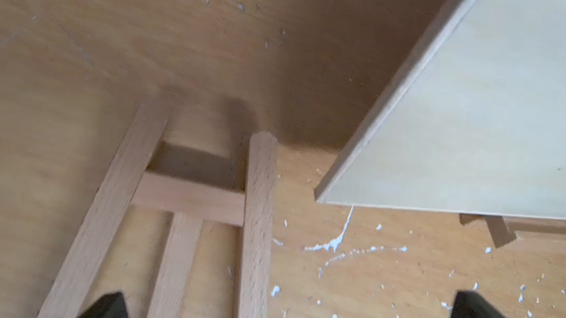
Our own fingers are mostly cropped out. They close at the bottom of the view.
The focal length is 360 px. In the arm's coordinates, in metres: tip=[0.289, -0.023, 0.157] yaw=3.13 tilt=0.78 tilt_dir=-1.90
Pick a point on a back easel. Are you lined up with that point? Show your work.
Back easel: pixel (197, 202)
Spot straight below the gripper: (213, 254)
Gap right in the image ≈ -0.014 m
Gap up in the image ≈ 0.030 m
Image right, in the arm's axes = (cos(yaw), sin(yaw)) = (cos(3.13), sin(3.13)) = (-1.000, 0.012)
Image up, in the arm's axes = (-sin(yaw), cos(yaw)) = (-0.012, -1.000)
Move = gap right · image right + gap up · image up = -0.014 · (-1.000, 0.012) + 0.030 · (-0.012, -1.000) = (0.014, -0.030) m
New position = tip + move = (0.289, -0.023) + (0.014, -0.030) = (0.303, -0.053) m
Distance to move = √(0.014² + (-0.030)²) = 0.033 m
Lined up (within 0.02 m)? 0.033 ≥ 0.02, so no
